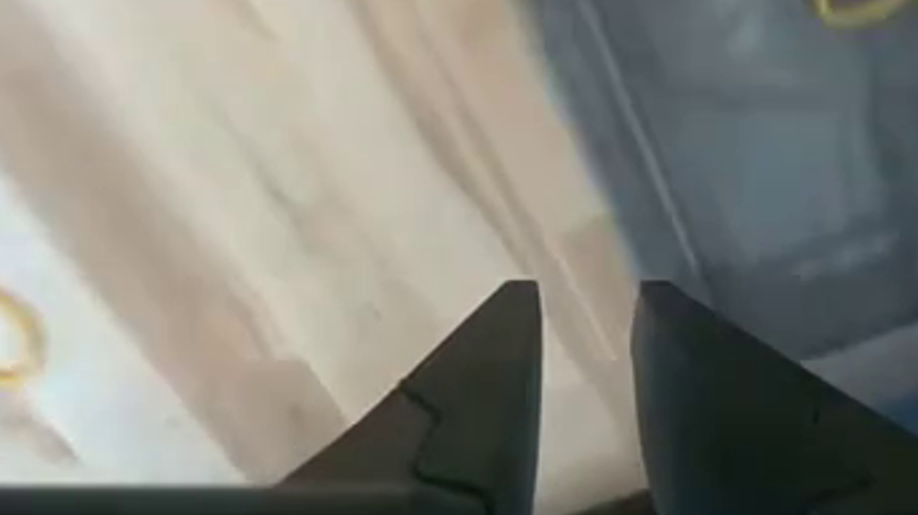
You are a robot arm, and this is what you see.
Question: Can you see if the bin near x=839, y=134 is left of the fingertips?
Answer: No

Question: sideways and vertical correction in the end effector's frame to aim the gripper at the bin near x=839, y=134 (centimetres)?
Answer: right 8.2, down 2.1

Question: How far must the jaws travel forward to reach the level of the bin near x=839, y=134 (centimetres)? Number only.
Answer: 13.4

